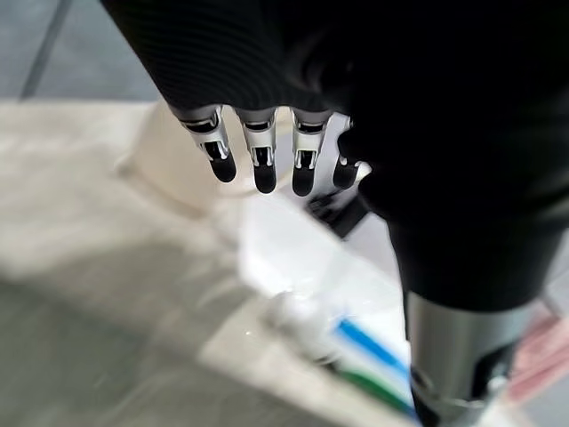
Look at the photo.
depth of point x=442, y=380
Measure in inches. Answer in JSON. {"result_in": 3.2}
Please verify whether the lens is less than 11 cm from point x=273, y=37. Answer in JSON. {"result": true}
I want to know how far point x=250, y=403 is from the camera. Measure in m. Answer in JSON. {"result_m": 0.238}
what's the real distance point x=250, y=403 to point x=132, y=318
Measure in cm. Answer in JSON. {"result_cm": 12.4}
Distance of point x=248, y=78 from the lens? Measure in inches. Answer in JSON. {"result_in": 3.1}
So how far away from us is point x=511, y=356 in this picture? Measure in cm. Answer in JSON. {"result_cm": 7.5}
